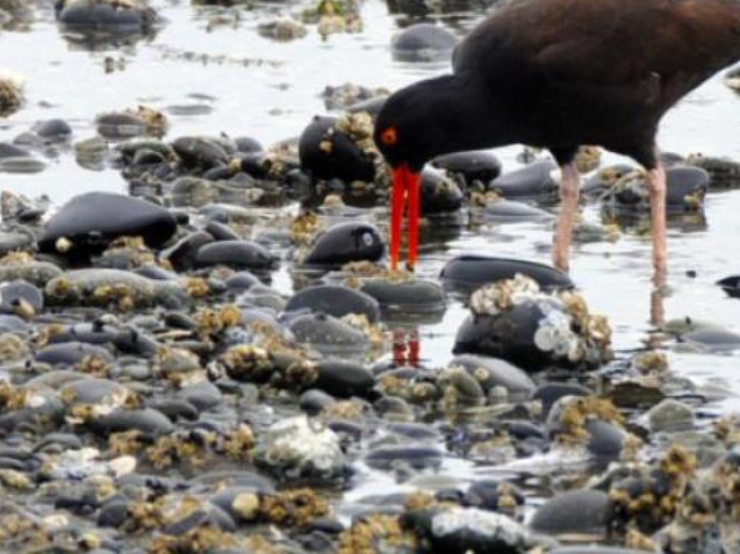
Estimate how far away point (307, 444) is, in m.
12.93
